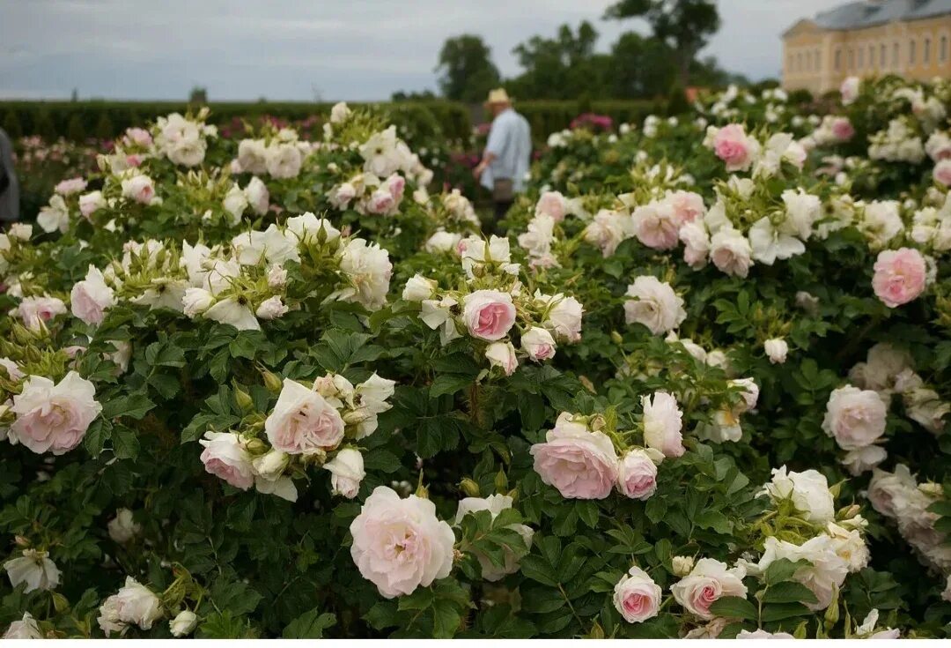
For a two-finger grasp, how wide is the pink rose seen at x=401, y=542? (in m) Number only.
0.085
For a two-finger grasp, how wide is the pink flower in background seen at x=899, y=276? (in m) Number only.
0.067
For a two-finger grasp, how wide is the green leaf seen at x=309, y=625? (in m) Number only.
0.025
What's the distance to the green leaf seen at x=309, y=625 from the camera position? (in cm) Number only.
127.5
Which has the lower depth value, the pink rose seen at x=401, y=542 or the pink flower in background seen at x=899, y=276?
pink rose
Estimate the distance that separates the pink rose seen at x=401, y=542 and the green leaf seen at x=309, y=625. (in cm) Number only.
12.4
